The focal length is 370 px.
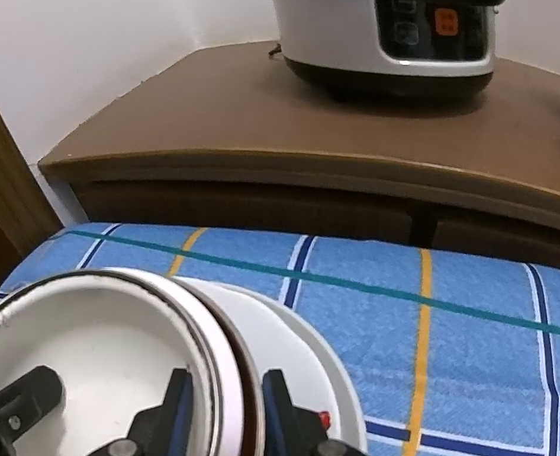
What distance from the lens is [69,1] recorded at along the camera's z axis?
1.049ft

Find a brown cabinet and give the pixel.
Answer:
(352, 138)

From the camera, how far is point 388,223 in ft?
0.856

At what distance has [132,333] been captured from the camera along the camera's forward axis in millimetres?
127

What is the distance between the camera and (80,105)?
0.373 meters

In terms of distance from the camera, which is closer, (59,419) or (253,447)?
(253,447)

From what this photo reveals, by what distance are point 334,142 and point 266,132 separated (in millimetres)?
56

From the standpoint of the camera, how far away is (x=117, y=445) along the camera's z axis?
0.216ft

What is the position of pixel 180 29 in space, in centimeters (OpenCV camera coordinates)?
(-15.5, -35.1, 54.7)

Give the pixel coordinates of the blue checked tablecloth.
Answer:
(500, 371)

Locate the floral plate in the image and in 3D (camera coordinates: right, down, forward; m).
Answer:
[328, 386], at (0.020, 0.058, 0.126)

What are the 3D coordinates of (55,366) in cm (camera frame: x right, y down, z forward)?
(-9.4, 5.6, 12.3)

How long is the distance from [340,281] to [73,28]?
0.409 m

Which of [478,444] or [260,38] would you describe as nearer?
[478,444]

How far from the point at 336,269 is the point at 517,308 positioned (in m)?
0.118

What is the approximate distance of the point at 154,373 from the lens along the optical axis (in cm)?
12.6

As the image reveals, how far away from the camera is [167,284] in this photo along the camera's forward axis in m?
0.117

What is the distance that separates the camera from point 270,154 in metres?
0.253

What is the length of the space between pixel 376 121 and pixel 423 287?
0.138m

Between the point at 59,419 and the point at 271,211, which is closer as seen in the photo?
the point at 59,419
